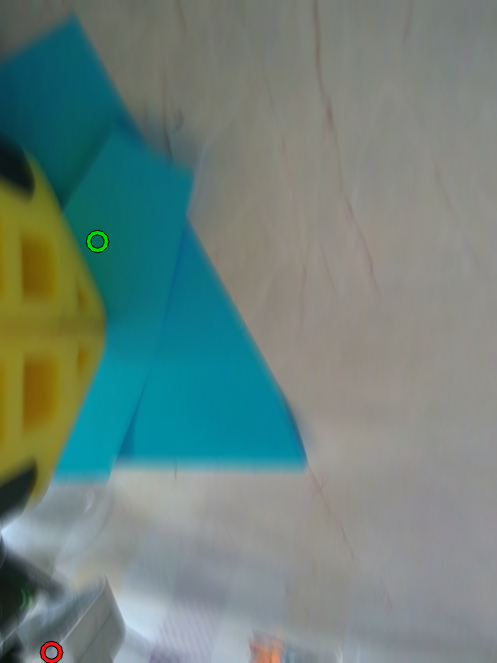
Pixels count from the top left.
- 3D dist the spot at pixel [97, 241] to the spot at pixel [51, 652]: 14.9cm
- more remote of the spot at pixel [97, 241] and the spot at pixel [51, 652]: the spot at pixel [51, 652]
